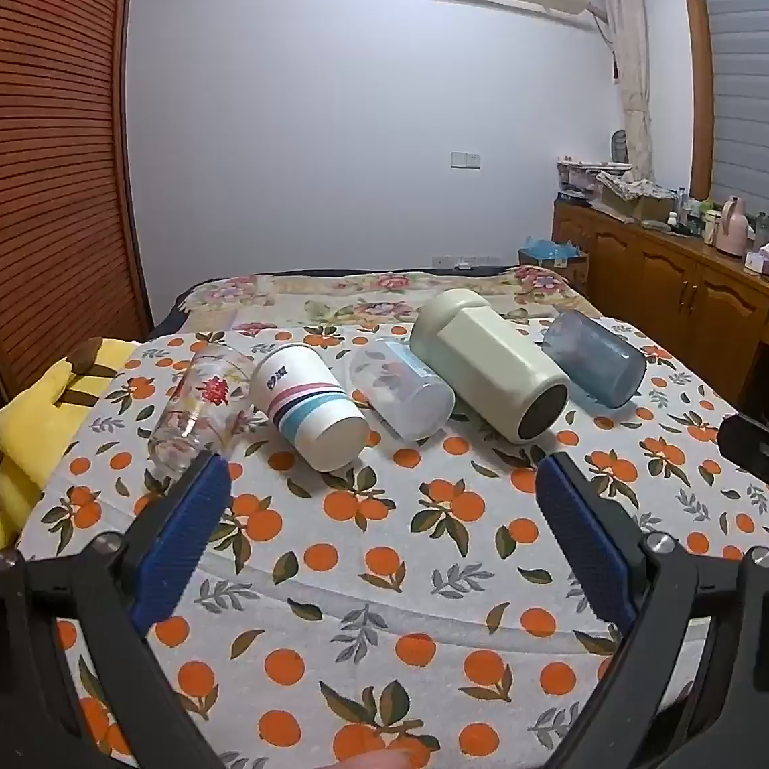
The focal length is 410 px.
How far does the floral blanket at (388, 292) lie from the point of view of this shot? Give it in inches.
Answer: 53.8 in
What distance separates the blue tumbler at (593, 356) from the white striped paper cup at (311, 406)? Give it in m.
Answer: 0.261 m
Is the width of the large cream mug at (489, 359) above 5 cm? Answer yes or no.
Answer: Yes
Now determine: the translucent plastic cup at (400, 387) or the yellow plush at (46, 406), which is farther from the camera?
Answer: The yellow plush
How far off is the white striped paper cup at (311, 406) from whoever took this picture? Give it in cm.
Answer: 27.2 cm
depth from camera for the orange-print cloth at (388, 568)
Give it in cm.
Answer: 21.4 cm
